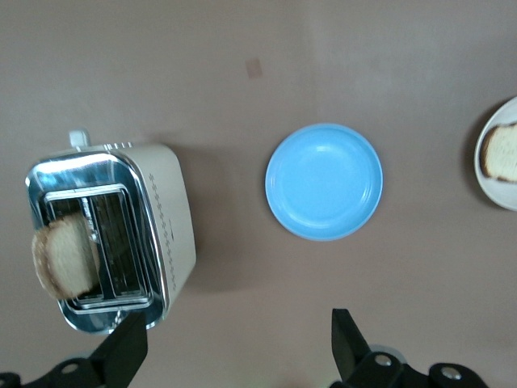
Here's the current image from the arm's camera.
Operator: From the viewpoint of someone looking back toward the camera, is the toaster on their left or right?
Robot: right
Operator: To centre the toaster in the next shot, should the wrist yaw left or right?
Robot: left
